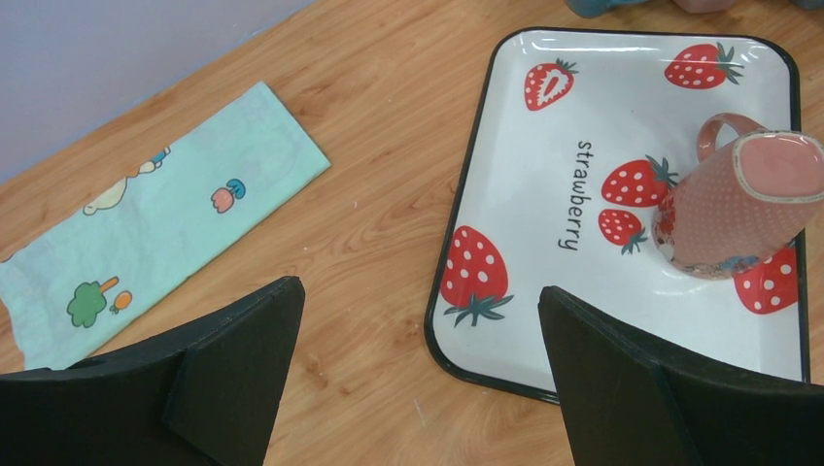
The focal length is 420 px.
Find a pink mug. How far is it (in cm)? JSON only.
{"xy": [739, 208], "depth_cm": 25.1}
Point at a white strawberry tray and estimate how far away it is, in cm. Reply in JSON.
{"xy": [593, 112], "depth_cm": 39.7}
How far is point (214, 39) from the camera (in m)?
0.514
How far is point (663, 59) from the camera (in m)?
0.401
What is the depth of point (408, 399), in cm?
33.9
